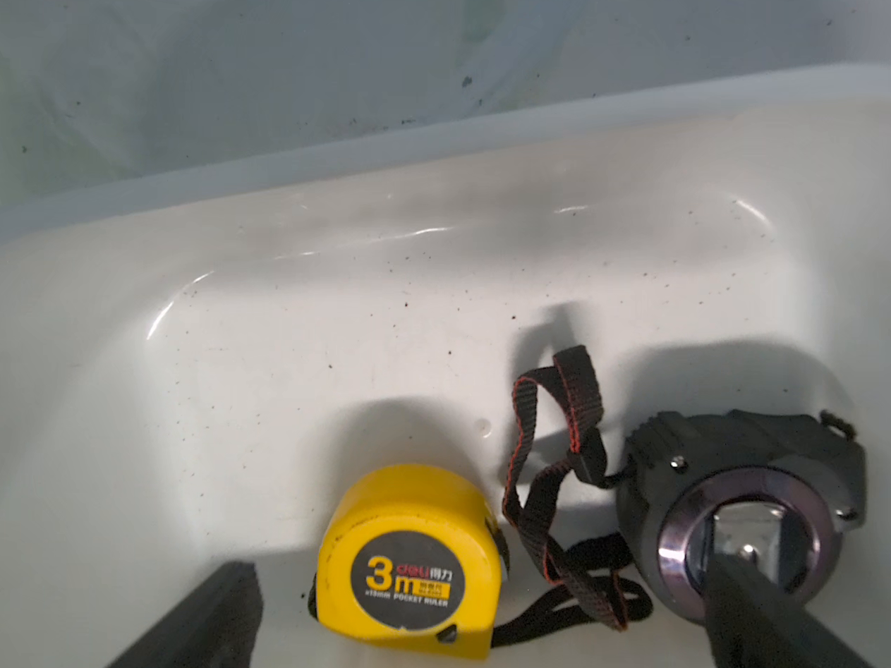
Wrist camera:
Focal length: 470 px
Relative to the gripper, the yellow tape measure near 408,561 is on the left.
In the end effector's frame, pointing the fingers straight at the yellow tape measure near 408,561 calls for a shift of 2.1 centimetres left and 4.2 centimetres down.
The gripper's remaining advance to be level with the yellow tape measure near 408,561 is 3.1 centimetres.
